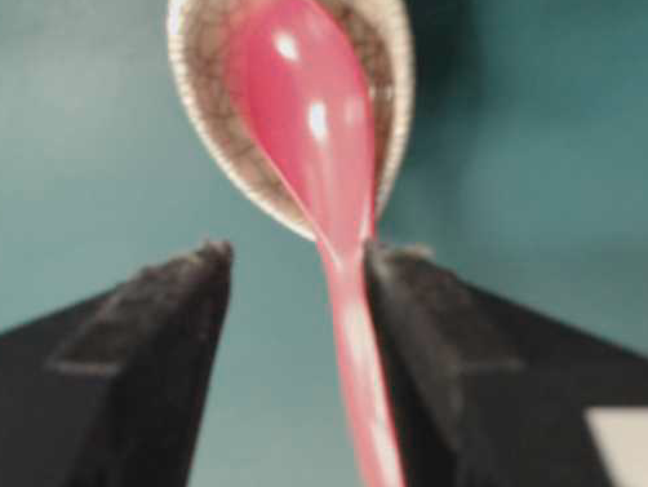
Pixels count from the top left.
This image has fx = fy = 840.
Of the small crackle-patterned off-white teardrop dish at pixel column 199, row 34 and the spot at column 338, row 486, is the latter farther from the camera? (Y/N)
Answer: Y.
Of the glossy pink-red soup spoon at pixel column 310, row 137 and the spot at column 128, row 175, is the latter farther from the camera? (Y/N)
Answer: Y.
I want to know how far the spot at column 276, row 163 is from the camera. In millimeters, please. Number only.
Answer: 221
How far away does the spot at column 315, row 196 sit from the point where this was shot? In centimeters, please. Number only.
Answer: 21.5
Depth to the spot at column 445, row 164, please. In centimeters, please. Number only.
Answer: 23.3
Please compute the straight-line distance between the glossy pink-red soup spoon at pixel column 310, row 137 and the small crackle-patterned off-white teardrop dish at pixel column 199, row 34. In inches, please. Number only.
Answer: 1.6
